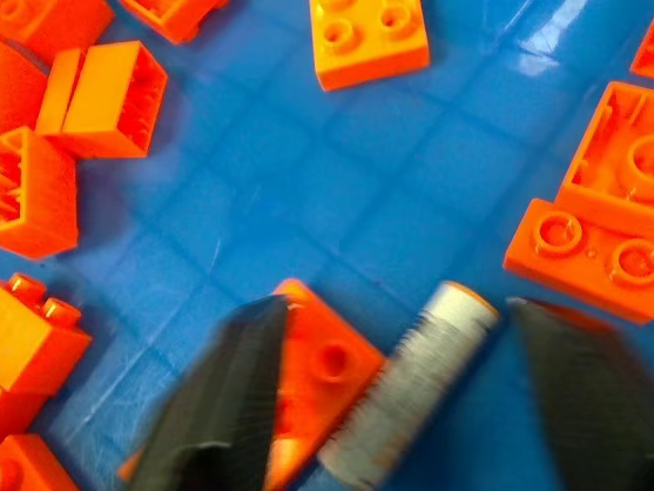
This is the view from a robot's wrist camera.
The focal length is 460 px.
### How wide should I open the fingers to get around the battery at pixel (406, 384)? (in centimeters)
1.4 centimeters

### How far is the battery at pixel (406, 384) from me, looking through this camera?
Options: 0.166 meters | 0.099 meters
0.099 meters

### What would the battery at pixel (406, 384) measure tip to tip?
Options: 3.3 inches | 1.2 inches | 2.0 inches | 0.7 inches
2.0 inches

